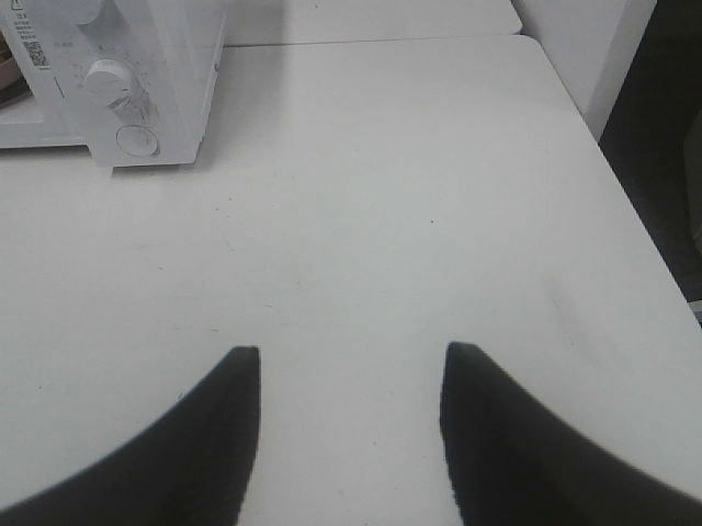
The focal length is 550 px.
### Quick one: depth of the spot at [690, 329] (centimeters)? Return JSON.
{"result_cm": 41.9}

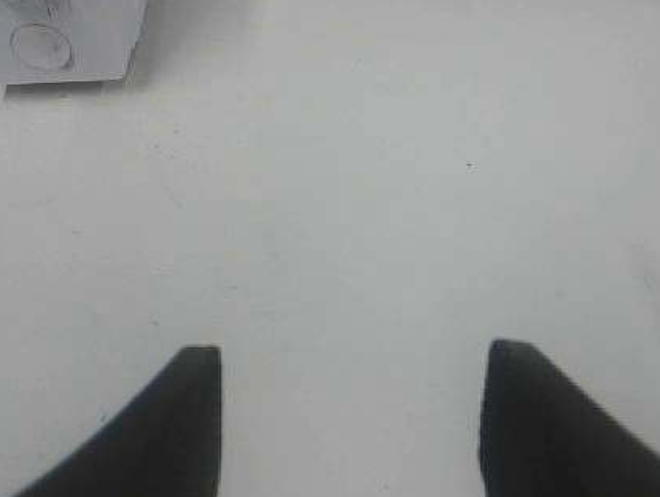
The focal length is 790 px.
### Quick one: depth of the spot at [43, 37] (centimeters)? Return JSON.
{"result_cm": 49.2}

